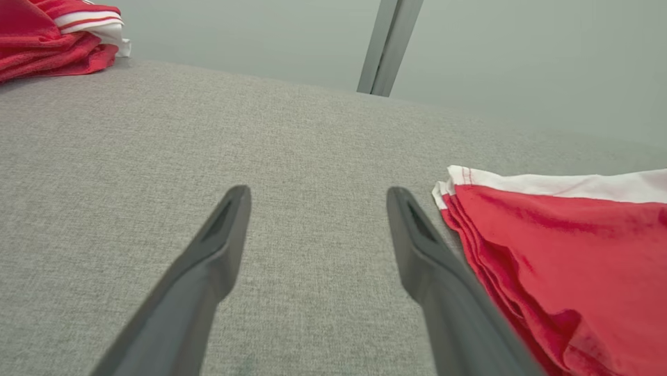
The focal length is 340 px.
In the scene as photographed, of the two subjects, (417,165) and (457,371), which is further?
(417,165)

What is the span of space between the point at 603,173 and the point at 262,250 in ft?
1.267

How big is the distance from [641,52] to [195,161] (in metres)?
0.956

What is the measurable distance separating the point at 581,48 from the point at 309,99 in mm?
678

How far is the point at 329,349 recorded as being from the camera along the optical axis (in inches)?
6.55

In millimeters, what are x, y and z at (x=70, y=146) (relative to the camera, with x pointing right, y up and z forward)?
(-190, 30, 226)

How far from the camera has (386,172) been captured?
282 mm

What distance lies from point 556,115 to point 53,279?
967 mm

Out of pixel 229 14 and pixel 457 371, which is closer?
pixel 457 371

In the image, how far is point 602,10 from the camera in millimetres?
674

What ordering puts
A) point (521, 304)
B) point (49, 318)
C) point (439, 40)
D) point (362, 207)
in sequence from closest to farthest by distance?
point (49, 318) → point (521, 304) → point (362, 207) → point (439, 40)

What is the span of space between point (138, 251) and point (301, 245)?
3.62 inches

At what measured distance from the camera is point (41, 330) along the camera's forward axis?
0.458ft

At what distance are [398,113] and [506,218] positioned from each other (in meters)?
0.184

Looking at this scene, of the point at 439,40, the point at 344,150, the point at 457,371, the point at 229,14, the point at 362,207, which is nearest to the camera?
the point at 457,371

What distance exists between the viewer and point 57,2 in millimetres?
285

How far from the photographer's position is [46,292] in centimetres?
15.1

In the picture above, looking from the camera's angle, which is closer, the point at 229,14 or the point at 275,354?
the point at 275,354

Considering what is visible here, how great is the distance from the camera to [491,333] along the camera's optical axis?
0.214ft

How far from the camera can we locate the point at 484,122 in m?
0.426

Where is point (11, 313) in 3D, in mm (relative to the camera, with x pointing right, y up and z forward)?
(-148, -58, 141)

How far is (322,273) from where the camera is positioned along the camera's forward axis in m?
0.196

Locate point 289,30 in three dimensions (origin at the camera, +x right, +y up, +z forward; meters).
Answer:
(-0.083, 0.301, 0.631)
